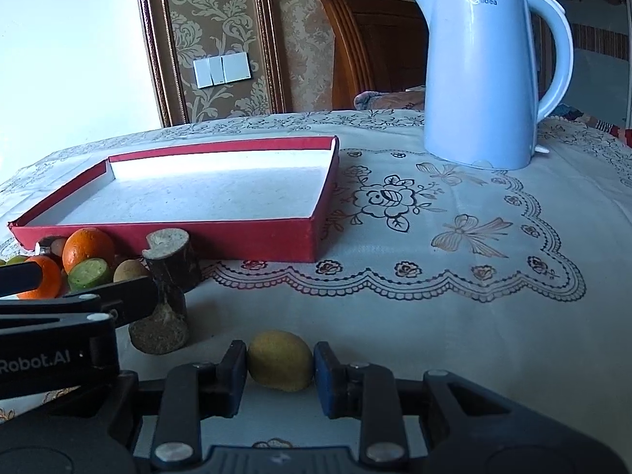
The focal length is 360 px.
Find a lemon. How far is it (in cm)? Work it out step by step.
Pixel: (280, 361)
Edge pixels: (280, 330), (280, 390)
Size in the image = 390 - 330 = 60 px
Actual size: about 2.4 cm
Distance = focal length * actual size / size in the image = 360 * 2.4 / 60 = 14.4 cm
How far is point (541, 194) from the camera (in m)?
0.288
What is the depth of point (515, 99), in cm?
31.4
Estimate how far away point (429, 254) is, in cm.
23.3
